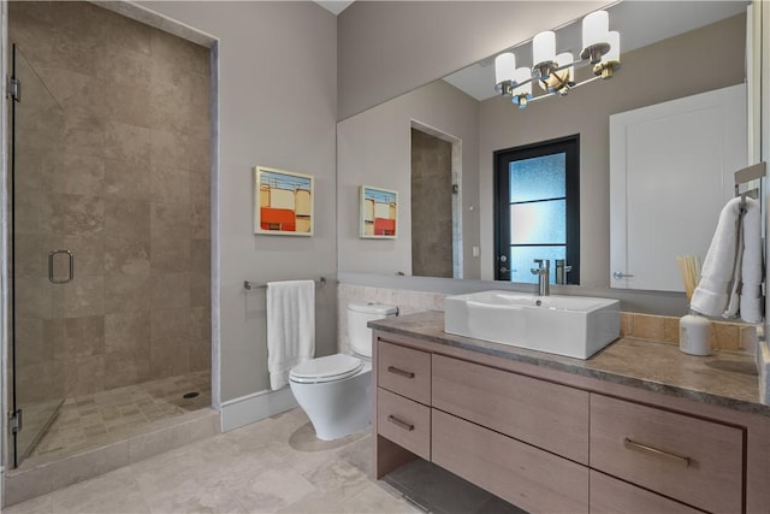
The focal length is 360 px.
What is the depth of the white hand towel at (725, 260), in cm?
99.3
